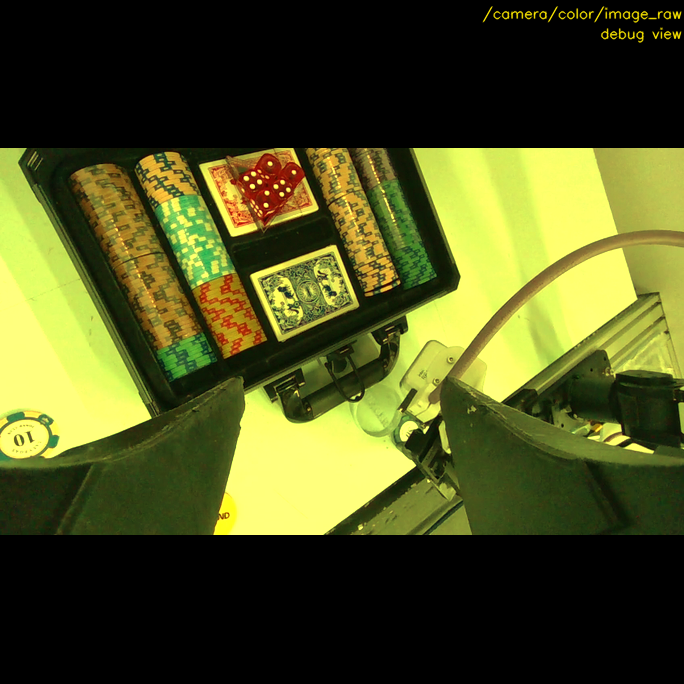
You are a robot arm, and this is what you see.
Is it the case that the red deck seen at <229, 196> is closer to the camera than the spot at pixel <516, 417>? No.
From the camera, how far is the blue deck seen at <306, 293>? 326 mm.
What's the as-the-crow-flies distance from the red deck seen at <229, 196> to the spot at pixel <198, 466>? 264 mm.
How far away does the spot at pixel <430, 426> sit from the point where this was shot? 276 mm.
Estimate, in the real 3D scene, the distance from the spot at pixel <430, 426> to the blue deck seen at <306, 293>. 161 mm.
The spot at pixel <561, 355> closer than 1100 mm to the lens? Yes.
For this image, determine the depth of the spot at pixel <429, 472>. 273 mm.
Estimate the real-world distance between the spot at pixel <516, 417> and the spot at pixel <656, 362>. 743 mm.
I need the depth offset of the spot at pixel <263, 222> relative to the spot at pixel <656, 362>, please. -320 mm.
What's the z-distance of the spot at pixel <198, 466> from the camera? 103 mm.
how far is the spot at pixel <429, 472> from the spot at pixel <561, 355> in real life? 374 mm.
